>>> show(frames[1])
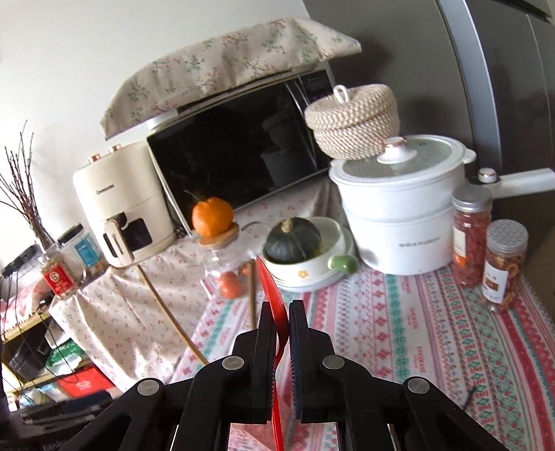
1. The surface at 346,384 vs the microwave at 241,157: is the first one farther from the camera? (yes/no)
No
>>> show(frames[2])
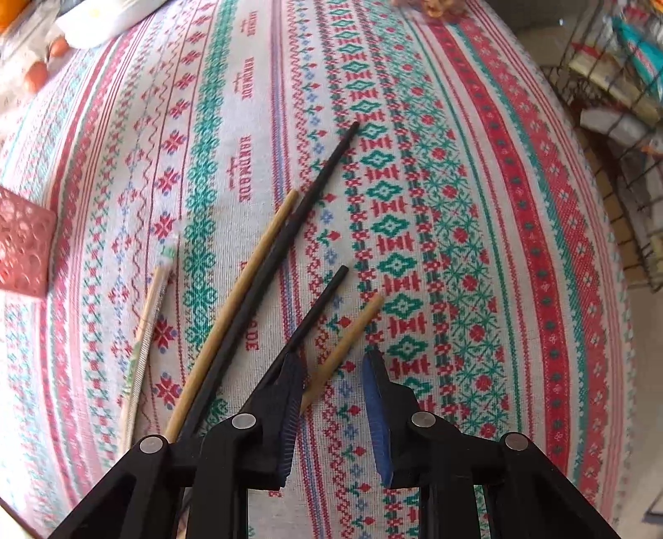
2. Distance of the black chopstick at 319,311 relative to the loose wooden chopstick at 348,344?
About 0.7 in
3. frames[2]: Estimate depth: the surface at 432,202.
About 5.3 in
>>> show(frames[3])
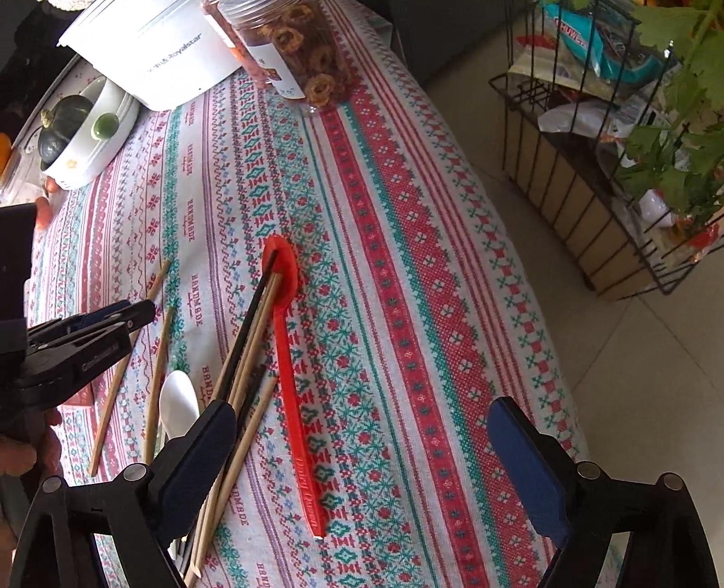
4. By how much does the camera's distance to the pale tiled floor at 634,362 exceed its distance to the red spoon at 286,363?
About 8.0 in
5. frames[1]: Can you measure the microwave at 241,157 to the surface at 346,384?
About 23.1 in
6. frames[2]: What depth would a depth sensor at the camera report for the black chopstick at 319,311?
About 5.1 in
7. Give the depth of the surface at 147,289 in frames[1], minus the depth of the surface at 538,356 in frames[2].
21.8 in
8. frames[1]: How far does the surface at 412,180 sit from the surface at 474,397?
About 11.2 in
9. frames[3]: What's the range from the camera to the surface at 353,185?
About 8.3 in
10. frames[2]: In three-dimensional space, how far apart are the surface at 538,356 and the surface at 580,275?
About 1.9 in
